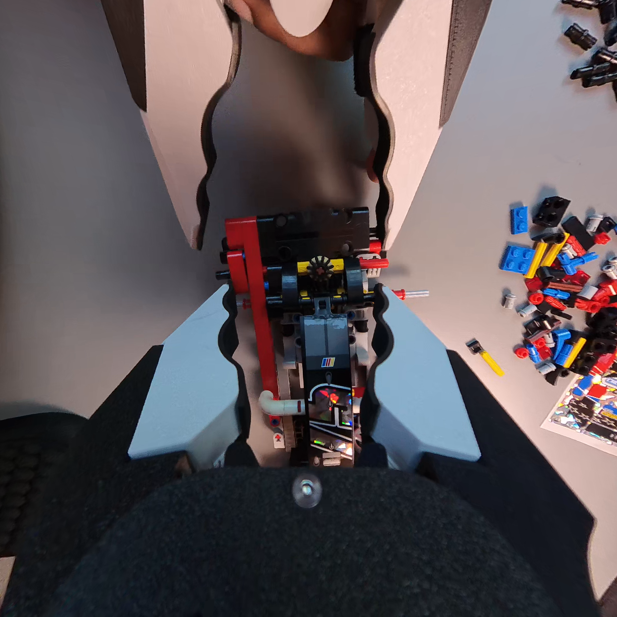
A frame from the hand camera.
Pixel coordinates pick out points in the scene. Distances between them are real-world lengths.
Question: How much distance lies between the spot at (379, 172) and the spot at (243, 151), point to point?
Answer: 9.4 cm

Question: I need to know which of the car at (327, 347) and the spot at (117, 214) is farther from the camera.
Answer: the spot at (117, 214)

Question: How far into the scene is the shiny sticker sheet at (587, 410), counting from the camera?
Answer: 19.8 cm

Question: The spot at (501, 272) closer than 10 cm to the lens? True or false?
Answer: false

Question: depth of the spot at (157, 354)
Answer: 8.6 cm

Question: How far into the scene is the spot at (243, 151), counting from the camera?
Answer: 16.4 cm

